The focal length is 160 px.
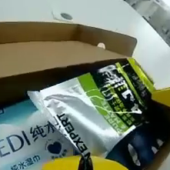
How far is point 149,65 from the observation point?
52.0 centimetres

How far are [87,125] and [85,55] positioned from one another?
13.1 centimetres

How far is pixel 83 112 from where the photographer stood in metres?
0.140

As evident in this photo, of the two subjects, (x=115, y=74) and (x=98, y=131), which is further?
(x=115, y=74)

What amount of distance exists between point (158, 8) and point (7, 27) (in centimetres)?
458.1

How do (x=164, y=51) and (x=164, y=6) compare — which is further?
(x=164, y=6)

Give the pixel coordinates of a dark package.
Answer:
(141, 150)

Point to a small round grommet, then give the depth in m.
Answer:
(62, 16), 0.453 m

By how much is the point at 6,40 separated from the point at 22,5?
0.697ft

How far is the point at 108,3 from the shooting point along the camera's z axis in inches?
32.22

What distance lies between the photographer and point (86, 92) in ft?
0.511

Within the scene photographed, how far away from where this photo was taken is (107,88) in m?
0.170

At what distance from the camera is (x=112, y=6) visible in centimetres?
81.3

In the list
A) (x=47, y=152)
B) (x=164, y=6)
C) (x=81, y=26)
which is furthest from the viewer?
(x=164, y=6)

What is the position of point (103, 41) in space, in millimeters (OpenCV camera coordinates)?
(38, -89, 320)

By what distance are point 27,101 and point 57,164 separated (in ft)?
0.331

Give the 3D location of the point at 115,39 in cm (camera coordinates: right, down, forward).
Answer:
(6.0, -8.8, 30.2)

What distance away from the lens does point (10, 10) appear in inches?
14.17

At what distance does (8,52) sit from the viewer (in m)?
0.204

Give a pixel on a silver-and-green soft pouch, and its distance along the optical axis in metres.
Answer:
(91, 107), 0.147 metres
